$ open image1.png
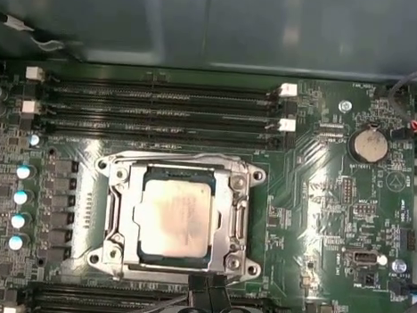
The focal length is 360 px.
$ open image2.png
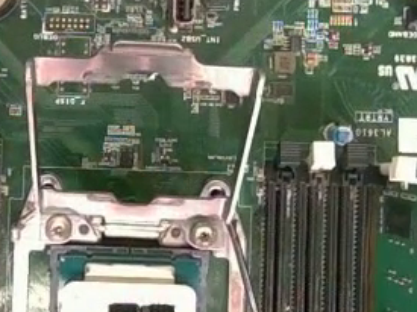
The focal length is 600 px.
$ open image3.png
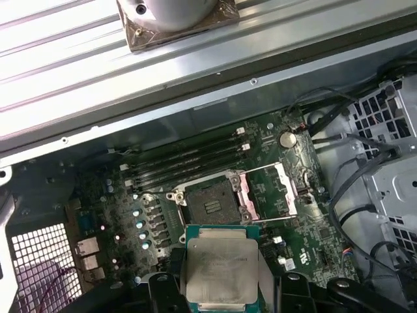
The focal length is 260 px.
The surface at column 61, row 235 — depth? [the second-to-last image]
19.1 cm
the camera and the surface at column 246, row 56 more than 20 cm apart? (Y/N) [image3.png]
Y
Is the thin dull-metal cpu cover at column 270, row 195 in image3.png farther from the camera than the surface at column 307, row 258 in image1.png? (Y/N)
Y
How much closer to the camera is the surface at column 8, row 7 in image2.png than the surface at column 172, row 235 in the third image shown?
13.1 cm
